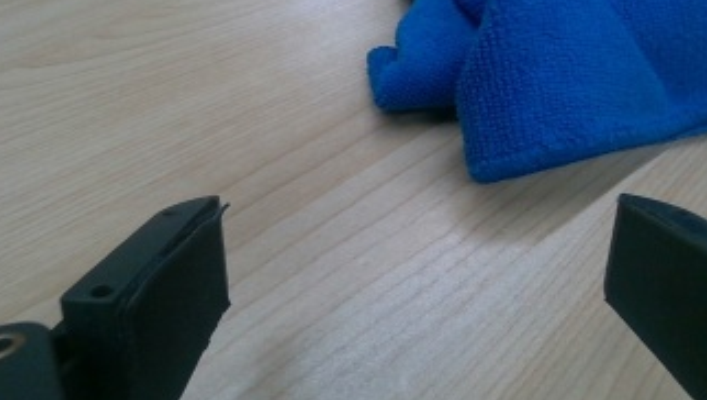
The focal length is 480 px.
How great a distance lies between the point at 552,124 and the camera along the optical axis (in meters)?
0.13

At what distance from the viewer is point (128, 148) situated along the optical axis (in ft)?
0.55

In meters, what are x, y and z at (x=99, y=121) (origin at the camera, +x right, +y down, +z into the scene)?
(-0.092, -0.028, 0.174)

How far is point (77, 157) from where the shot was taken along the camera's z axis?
0.17 metres

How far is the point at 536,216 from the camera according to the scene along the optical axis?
149 mm

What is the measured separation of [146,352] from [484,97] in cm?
11.2

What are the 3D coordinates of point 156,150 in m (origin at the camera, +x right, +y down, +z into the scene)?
(-0.068, -0.017, 0.166)

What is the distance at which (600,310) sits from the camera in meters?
0.13

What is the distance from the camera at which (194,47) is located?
0.20 metres

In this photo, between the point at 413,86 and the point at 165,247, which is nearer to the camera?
the point at 165,247

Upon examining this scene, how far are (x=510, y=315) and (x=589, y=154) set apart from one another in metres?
0.05

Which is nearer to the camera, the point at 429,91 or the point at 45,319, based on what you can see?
the point at 45,319

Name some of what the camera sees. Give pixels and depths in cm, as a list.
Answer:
- cloth (602,51): 14.4 cm

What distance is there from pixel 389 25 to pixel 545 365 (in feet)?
0.48

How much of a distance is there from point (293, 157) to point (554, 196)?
88 mm

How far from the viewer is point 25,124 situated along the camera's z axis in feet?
0.57

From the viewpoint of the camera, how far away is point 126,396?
66 millimetres

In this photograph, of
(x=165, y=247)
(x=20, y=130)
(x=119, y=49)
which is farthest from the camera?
(x=119, y=49)
